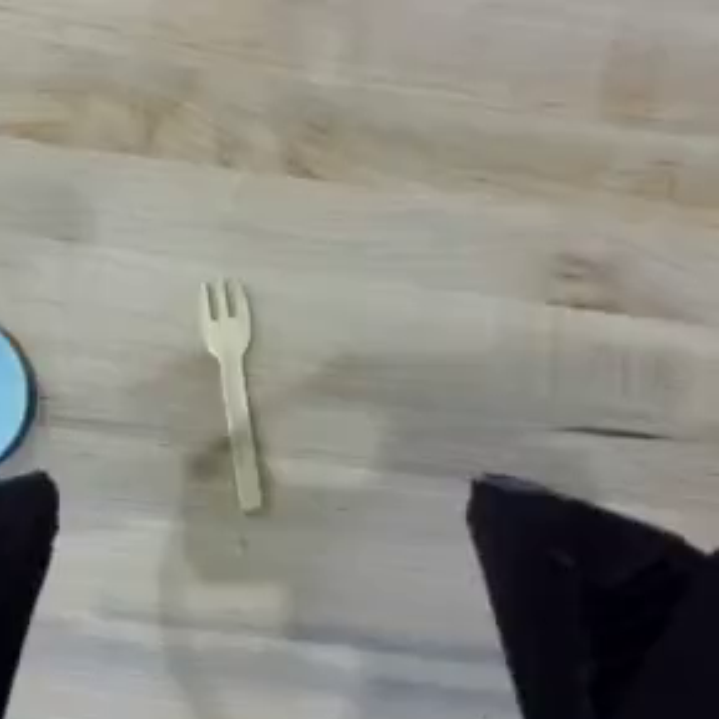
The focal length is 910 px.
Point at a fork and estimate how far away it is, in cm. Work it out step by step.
Position in the image: (229, 318)
Edge pixels: (224, 281), (236, 489)
Span in the image = √((236 - 224)² + (489 - 281)²) = 208 px
True span ≈ 10.1 cm
Distance from the camera = focal length × true span / span in the image = 910 × 10.1 / 208 = 44.2 cm
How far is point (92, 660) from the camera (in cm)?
44.5
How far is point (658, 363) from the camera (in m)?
0.444
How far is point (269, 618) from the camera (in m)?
0.445
